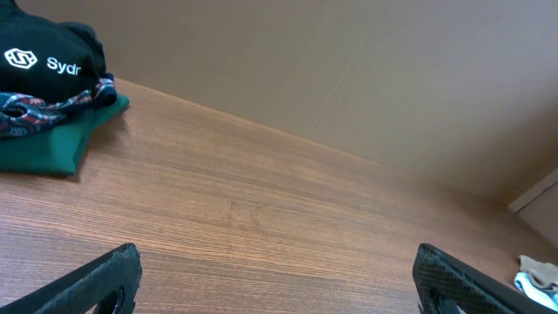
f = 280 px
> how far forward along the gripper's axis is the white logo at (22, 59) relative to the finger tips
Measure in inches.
I'd say 8.5 inches.
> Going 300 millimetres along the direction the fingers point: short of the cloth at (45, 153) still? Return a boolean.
False
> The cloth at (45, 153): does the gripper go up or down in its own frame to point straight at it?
In the gripper frame, pointing straight at the cloth at (45, 153) requires the gripper to move down.
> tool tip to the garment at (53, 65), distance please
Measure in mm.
332 millimetres away.
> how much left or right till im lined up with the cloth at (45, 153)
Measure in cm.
From here, 23.9 centimetres left.
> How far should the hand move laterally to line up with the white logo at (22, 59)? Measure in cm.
Roughly 25.1 centimetres left for the white logo at (22, 59).
